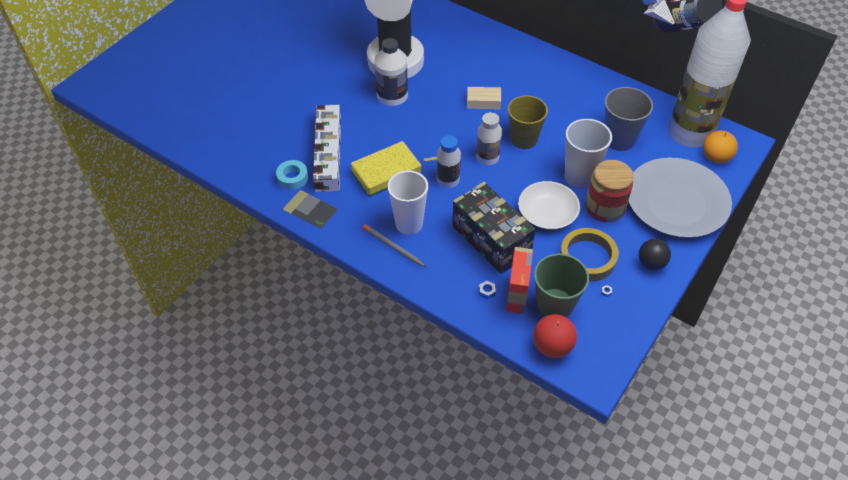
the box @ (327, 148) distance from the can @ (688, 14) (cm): 70
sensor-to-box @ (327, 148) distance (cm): 156
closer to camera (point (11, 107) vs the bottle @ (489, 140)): bottle @ (489, 140)
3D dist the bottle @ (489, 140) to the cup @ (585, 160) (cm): 18
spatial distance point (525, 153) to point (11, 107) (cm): 213
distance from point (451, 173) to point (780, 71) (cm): 71
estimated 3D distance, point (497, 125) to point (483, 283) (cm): 30
